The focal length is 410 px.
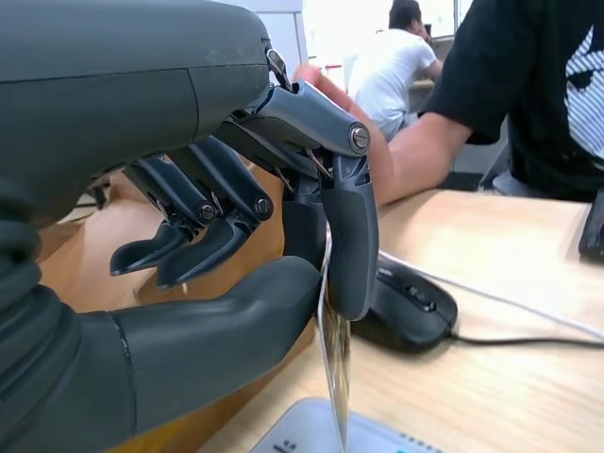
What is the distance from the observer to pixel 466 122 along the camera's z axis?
565 mm

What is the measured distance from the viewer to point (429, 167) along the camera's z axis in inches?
21.18

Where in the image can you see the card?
[336,364]

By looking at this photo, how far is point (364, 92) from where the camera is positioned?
2286mm

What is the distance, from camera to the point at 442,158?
55.0 cm
